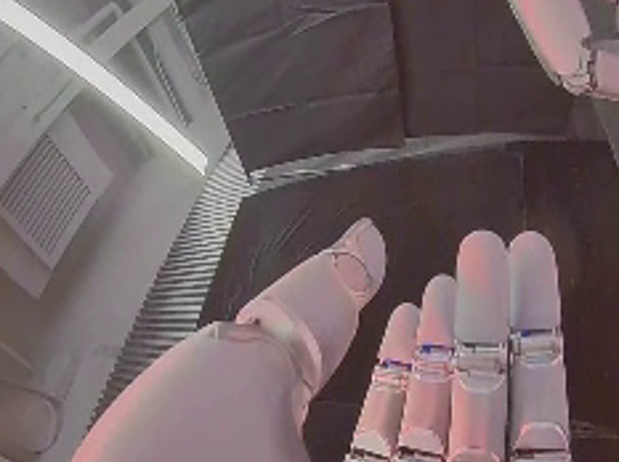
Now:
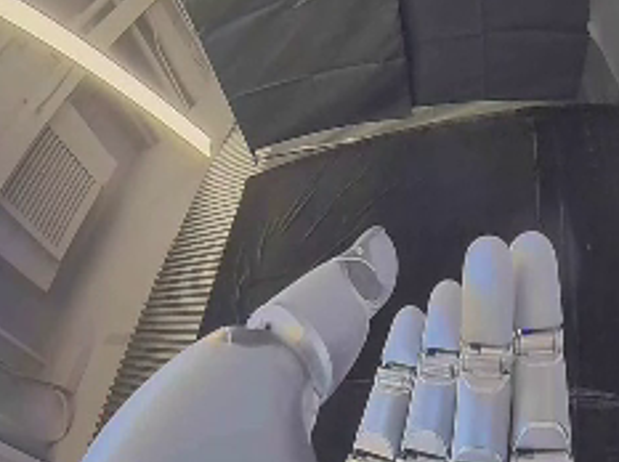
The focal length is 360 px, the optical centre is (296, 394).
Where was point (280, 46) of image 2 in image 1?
[278, 71]
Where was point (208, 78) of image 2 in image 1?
[206, 96]
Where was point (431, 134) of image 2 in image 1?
[422, 164]
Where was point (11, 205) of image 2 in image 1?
[6, 211]
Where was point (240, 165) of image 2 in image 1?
[234, 186]
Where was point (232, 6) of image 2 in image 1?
[232, 29]
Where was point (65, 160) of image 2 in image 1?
[61, 169]
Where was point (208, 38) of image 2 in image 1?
[207, 59]
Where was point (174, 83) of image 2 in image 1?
[172, 99]
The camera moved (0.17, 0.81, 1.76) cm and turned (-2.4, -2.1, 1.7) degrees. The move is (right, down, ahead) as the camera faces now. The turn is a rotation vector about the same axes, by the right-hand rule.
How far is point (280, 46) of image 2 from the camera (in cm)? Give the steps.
Match in image 1: (278, 71)
Lens distortion: too large to triangulate
Depth by eye ≈ 99.6 cm
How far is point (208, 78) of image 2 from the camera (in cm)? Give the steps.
Match in image 1: (206, 96)
Lens distortion: too large to triangulate
Depth by eye ≈ 203.0 cm
